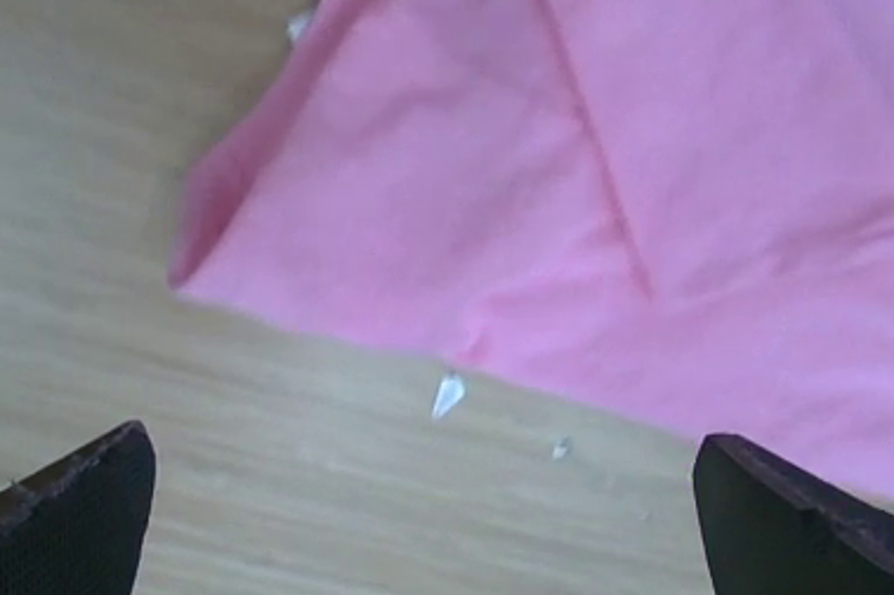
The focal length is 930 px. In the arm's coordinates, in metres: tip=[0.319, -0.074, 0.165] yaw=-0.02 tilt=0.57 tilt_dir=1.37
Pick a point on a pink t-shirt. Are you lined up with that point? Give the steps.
Pink t-shirt: at (758, 100)
Where the gripper would land: (377, 238)
Offset right in the image ≈ 0.123 m
Offset up in the image ≈ 0.043 m
Image right, in the arm's axes = (cos(yaw), sin(yaw)) = (cos(-0.02), sin(-0.02)) = (1.000, -0.020)
Image up, in the arm's axes = (-sin(yaw), cos(yaw)) = (0.020, 1.000)
Move = offset right × image right + offset up × image up = 0.123 × (1.000, -0.020) + 0.043 × (0.020, 1.000) = (0.124, 0.041) m
New position = tip + move = (0.319, -0.074) + (0.124, 0.041) = (0.443, -0.033) m
Length of the move = √(0.124² + 0.041²) = 0.131 m
Lined up (within 0.02 m)? 0.131 ≥ 0.02, so no
